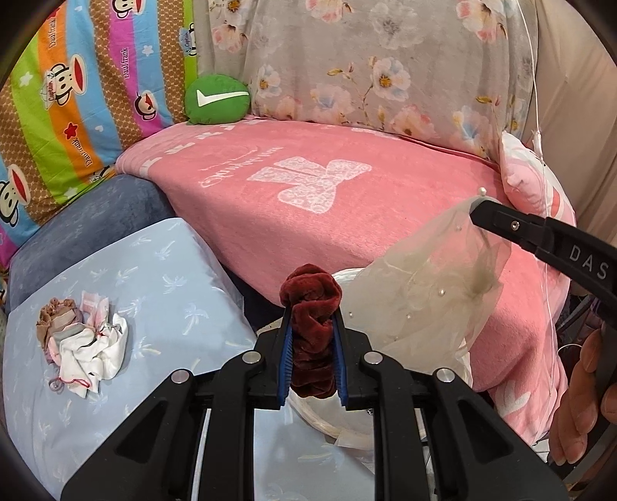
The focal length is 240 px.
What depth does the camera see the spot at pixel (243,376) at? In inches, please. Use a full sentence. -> From the viewpoint of this photo, the spot at pixel (243,376) is 2.6in away.
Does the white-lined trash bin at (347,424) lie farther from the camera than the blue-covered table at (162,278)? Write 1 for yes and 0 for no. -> 0
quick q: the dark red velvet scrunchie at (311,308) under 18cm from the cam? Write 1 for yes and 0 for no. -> 1
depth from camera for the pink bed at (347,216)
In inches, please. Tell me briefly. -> The depth of the pink bed at (347,216) is 16.1in.
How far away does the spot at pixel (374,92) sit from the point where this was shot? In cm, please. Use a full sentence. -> From the viewpoint of this photo, the spot at pixel (374,92) is 73.8cm away.
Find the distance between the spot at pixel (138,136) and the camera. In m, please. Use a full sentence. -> Relative to the camera, the spot at pixel (138,136) sits at a depth of 0.771m.
